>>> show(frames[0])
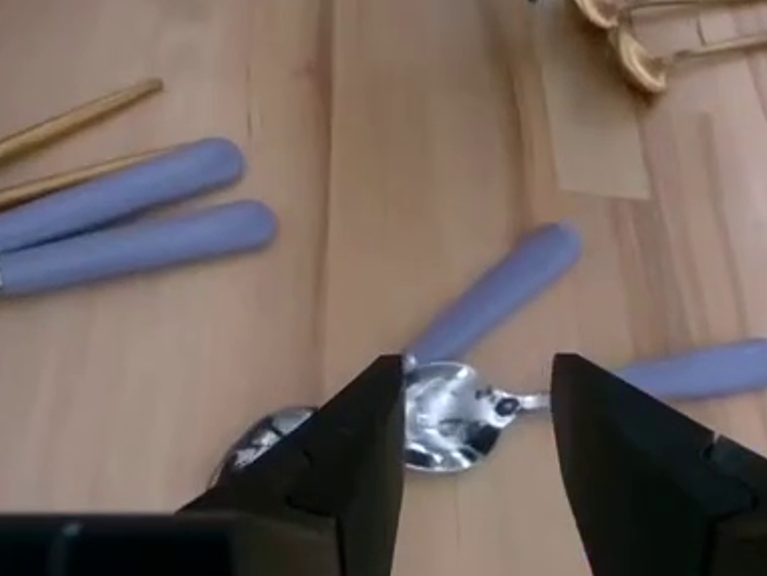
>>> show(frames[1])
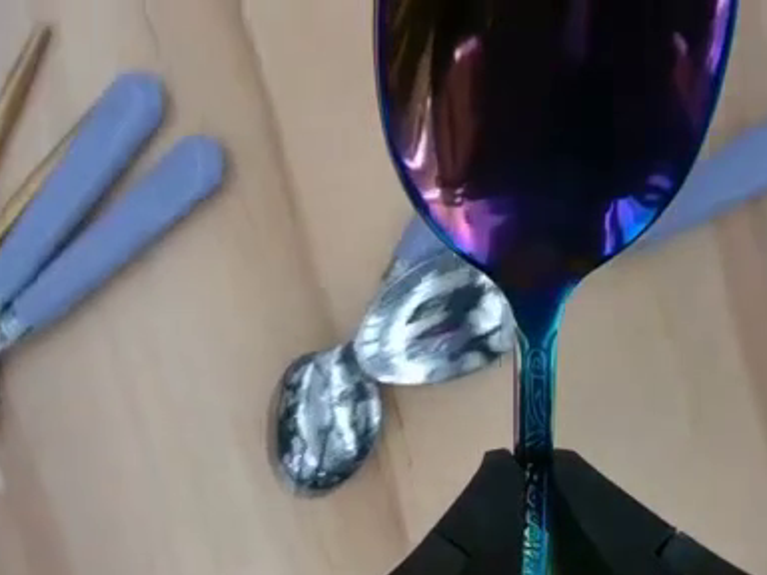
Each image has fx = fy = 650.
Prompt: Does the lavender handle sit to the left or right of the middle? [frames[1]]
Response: left

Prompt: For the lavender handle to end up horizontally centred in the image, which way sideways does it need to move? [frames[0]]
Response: left

